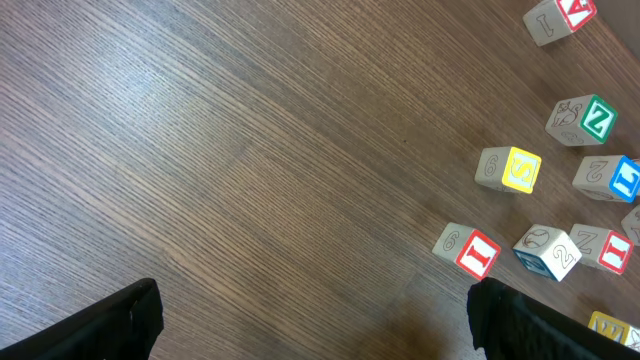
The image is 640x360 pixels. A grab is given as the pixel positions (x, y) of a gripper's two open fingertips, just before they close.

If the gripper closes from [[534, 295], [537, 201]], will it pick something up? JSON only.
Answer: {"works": true}

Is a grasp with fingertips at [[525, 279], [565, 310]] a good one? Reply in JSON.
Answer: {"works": false, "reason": "finger_hits_object"}

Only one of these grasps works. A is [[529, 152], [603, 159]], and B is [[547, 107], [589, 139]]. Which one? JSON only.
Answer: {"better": "B", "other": "slips"}

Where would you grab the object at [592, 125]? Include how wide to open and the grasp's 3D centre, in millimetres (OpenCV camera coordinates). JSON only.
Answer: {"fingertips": [[544, 113], [586, 148]], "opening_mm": 55, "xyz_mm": [212, -43, 280]}

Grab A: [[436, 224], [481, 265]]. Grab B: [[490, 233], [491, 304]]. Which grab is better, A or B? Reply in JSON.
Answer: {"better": "A", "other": "slips"}

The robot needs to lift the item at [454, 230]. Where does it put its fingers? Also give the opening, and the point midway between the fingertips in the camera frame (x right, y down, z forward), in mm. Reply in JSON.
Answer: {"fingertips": [[452, 281], [460, 209]], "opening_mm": 57, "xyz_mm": [108, 52, 259]}

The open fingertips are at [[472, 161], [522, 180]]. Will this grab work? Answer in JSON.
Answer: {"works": true}

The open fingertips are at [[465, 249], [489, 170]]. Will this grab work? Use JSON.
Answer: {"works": false, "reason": "finger_hits_object"}

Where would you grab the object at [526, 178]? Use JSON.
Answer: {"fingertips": [[485, 209], [509, 132]]}

